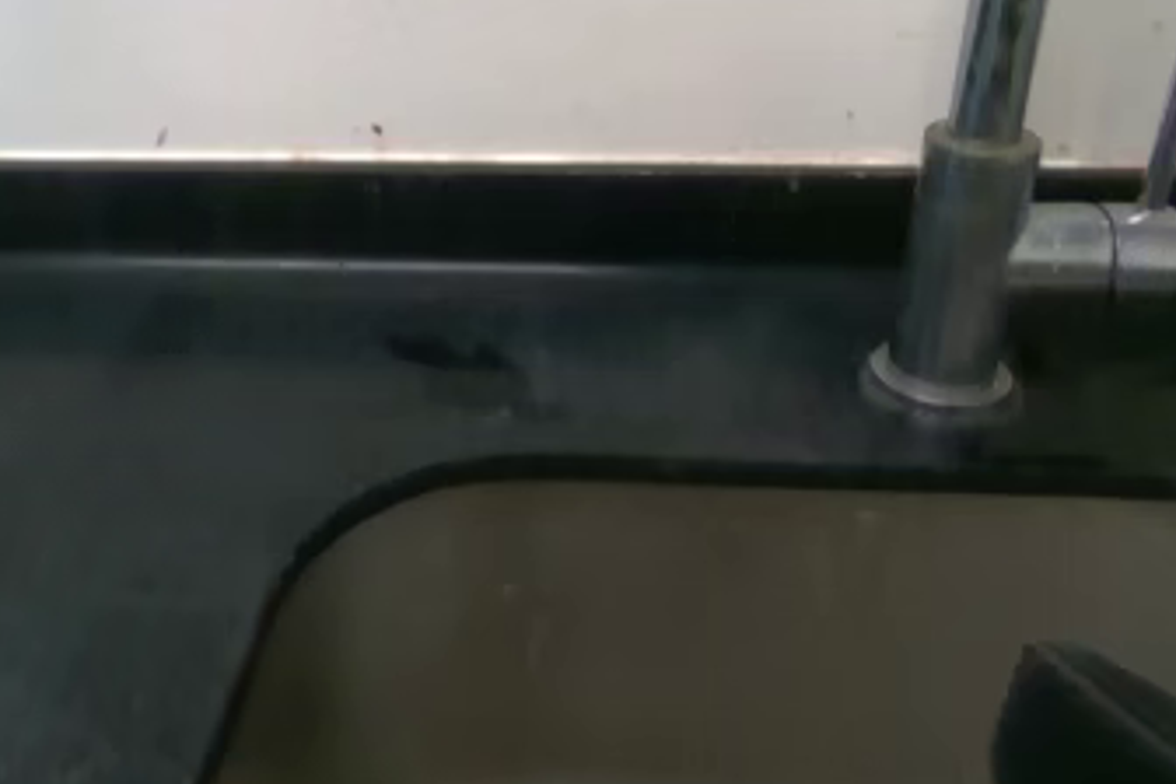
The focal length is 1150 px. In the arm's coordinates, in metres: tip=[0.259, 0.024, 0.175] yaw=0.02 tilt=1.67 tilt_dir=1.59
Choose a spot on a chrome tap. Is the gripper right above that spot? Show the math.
Chrome tap: pixel (1009, 54)
Spot straight below the gripper: below the image
Gap right in the image ≈ 0.166 m
Gap up in the image ≈ 0.321 m
Image right, in the arm's axes = (cos(yaw), sin(yaw)) = (cos(0.02), sin(0.02)) = (1.000, 0.020)
Image up, in the arm's axes = (-sin(yaw), cos(yaw)) = (-0.020, 1.000)
Move = gap right × image right + gap up × image up = 0.166 × (1.000, 0.020) + 0.321 × (-0.020, 1.000) = (0.160, 0.324) m
Goal = tip + move = (0.259, 0.024) + (0.160, 0.324) = (0.419, 0.348) m
Length of the move = √(0.160² + 0.324²) = 0.361 m
Lined up (within 0.02 m)? 0.361 ≥ 0.02, so no
